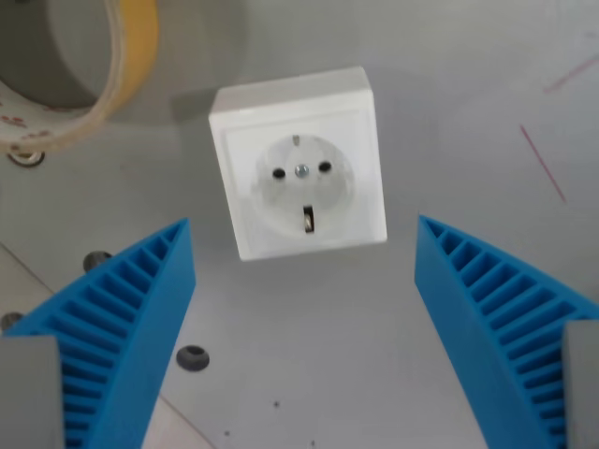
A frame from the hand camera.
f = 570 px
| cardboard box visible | False. |
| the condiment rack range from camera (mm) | Not visible. |
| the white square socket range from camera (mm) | 226 |
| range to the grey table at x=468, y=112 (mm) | 250 |
